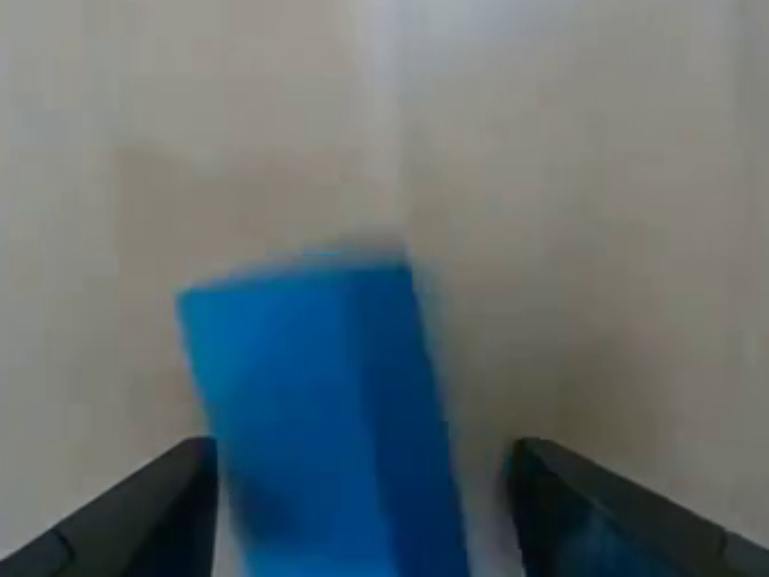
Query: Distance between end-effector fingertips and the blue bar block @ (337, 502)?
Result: 18 millimeters.
